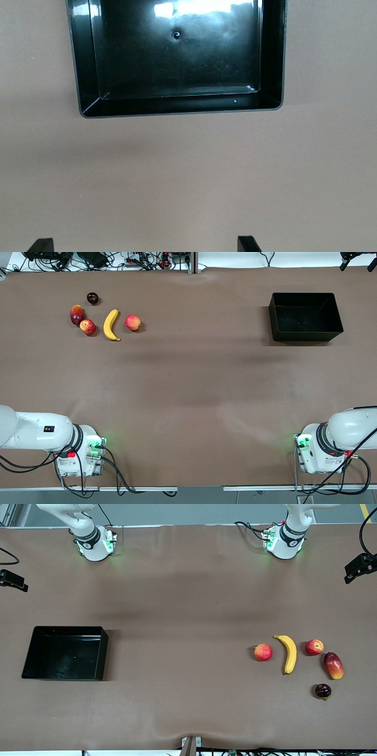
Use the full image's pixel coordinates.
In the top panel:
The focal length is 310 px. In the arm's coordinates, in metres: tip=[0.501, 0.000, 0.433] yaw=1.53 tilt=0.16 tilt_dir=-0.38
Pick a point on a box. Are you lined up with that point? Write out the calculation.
Box: at (272, 31)
Where the gripper would land: (170, 105)
Error right in the picture ≈ 0.167 m
Error up in the picture ≈ 0.119 m
Picture right, in the arm's axes = (cos(yaw), sin(yaw)) = (cos(1.53), sin(1.53)) = (0.041, 0.999)
Picture up, in the arm's axes = (-sin(yaw), cos(yaw)) = (-0.999, 0.041)
Move = error right × picture right + error up × picture up = 0.167 × (0.041, 0.999) + 0.119 × (-0.999, 0.041) = (-0.112, 0.172) m
Goal = tip + move = (0.501, 0.000) + (-0.112, 0.172) = (0.389, 0.172) m
Distance to move = √((-0.112)² + 0.172²) = 0.205 m
Lined up (within 0.02 m)? 0.205 ≥ 0.02, so no
